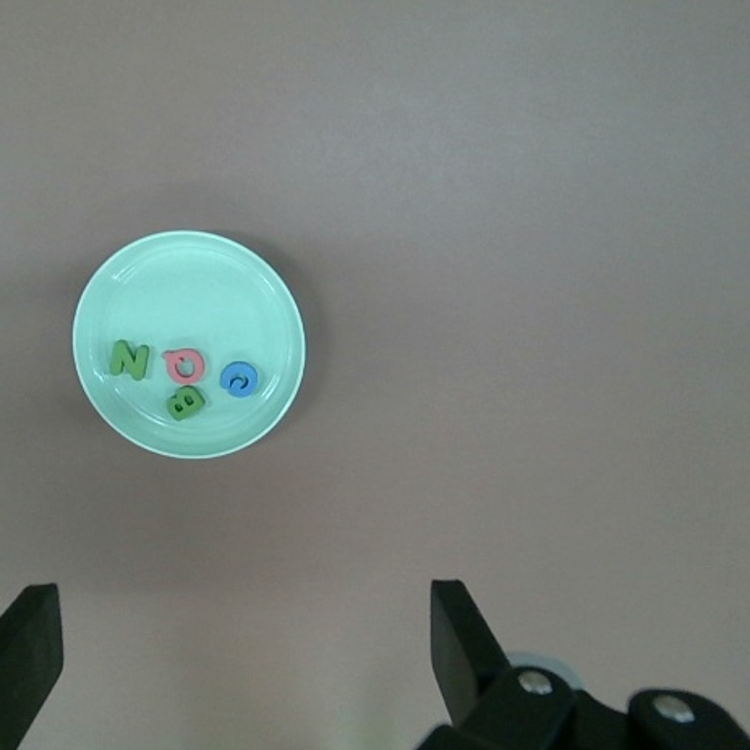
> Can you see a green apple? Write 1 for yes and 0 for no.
0
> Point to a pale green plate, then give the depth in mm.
<259, 303>, 541 millimetres
